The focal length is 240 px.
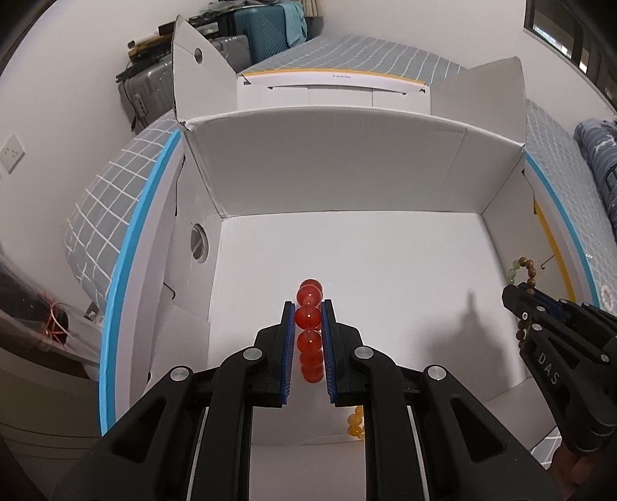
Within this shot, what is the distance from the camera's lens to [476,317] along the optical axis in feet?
0.610

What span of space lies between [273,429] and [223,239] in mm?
185

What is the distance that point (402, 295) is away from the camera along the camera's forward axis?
203 mm

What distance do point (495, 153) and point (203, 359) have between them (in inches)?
13.13

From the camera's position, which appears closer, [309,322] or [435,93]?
[309,322]

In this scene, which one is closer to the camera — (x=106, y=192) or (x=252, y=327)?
(x=252, y=327)

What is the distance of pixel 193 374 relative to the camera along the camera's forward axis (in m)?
0.066

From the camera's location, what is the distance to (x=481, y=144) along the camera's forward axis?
0.530 feet

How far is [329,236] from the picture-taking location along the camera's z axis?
0.234 meters

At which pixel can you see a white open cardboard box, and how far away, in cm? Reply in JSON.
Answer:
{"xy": [347, 185], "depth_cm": 21.6}

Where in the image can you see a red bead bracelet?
[309,332]

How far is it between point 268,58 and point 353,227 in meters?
0.835

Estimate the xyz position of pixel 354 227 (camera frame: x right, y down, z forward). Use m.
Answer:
(0.049, -0.026, 0.239)

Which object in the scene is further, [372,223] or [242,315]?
[372,223]

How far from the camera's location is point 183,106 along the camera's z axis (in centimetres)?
14.5

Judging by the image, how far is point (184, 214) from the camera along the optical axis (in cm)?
16.0

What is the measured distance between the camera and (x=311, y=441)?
0.145m

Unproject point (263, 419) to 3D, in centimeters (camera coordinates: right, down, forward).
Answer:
(-3.4, 13.2, 15.2)

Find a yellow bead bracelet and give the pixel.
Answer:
(357, 424)
